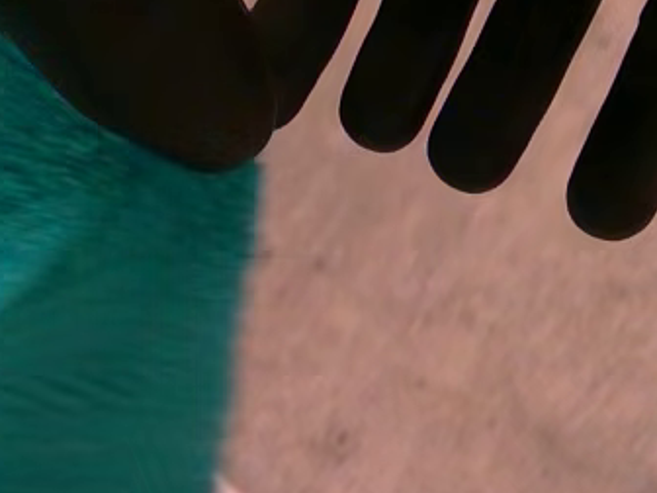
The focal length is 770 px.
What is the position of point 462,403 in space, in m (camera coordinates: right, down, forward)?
(0.087, 0.102, 0.501)

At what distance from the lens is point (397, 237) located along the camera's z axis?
513mm

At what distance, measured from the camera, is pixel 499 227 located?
49.0cm

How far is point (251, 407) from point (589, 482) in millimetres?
231

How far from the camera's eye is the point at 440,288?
504 millimetres

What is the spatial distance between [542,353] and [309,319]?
0.157 meters

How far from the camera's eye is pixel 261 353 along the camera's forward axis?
21.54 inches

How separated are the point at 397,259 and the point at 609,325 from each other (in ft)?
0.460

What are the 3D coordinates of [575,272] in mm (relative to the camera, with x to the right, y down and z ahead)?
(155, 16, 475)

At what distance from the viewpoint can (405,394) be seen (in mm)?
514

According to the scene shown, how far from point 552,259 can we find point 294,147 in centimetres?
19.1

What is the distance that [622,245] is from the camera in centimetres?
46.5

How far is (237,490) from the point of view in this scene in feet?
1.793

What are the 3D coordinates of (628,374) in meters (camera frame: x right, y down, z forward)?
(0.185, 0.079, 0.466)

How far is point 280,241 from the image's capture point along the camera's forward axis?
1.778 ft

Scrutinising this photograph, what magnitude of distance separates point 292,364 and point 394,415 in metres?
0.079

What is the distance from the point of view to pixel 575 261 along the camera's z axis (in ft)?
1.558
